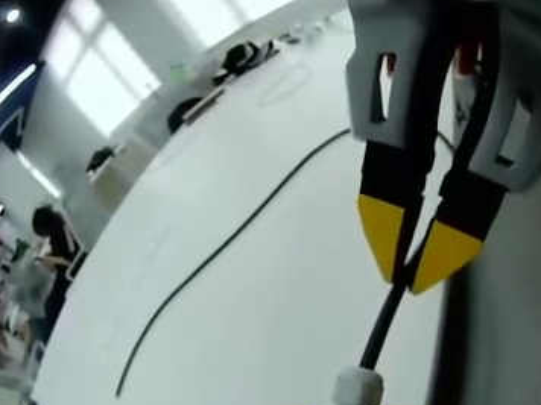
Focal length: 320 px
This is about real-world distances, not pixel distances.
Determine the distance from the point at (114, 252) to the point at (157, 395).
About 57.9 centimeters, straight-line.
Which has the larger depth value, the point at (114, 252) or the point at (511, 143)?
Looks like the point at (114, 252).
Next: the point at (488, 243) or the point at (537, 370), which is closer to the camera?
Looks like the point at (537, 370).
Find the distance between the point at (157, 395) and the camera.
Depth: 36.3 centimeters.
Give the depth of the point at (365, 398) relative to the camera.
Roughly 9.2 centimeters.
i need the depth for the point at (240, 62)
Maybe 146.9 centimeters.
